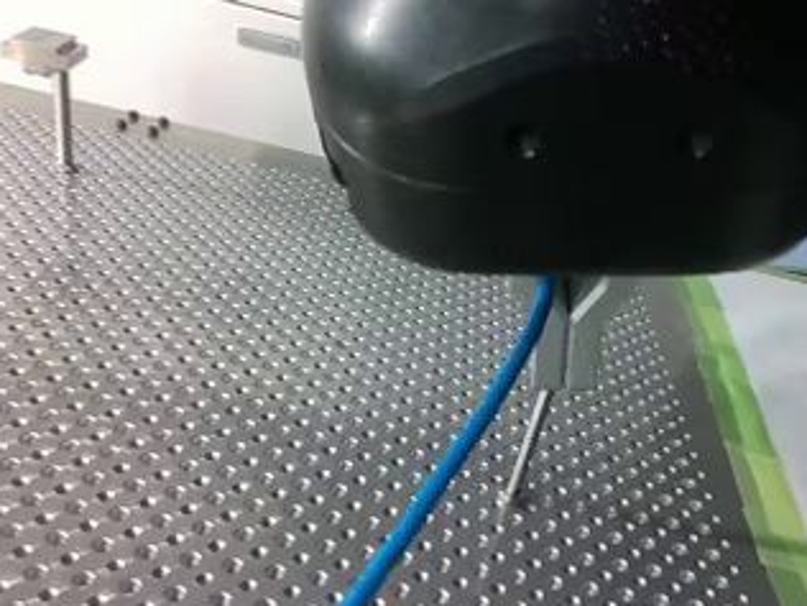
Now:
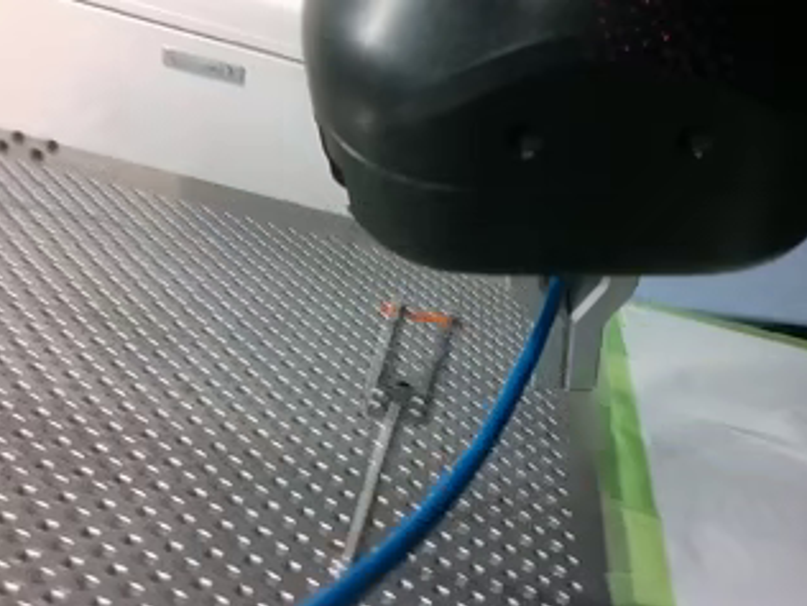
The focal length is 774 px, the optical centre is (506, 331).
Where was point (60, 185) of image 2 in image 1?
[180, 160]
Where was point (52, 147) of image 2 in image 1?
[164, 123]
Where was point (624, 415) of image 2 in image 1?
[731, 366]
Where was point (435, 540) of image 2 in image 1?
[581, 477]
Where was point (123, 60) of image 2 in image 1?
[202, 40]
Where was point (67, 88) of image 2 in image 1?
[149, 70]
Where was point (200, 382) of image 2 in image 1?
[347, 338]
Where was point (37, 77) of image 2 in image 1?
[119, 60]
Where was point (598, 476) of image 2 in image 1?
[717, 422]
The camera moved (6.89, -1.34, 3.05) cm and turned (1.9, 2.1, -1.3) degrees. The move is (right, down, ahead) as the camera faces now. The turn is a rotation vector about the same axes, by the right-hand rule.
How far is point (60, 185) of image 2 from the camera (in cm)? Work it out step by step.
Same point in image 1: (180, 160)
Lens distortion: small
With the camera's turn undone = (180, 160) rotated by (-1.9, -2.1, 1.3) degrees = (152, 176)
Shift in x = 152 − 60 = 92 px
Pixels from centre = 152 − 506 = -354 px
Depth = (focal length × move right − pixels from centre × move ahead) ÷ shift = (774 × 6.89 − (-354) × 3.05) ÷ 92 = (5332.86 − (-1079.7)) ÷ 92 = 6412.56 ÷ 92 = 69.7 cm
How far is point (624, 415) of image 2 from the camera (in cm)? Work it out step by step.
Same point in image 1: (731, 366)
Lens distortion: small
With the camera's turn undone = (731, 366) rotated by (-1.9, -2.1, 1.3) degrees = (700, 396)
Shift in x = 700 − 624 = 76 px
Pixels from centre = 700 − 506 = 194 px
Depth = (focal length × move right − pixels from centre × move ahead) ÷ shift = (774 × 6.89 − 194 × 3.05) ÷ 76 = (5332.86 − 591.7) ÷ 76 = 4741.16 ÷ 76 = 62.4 cm
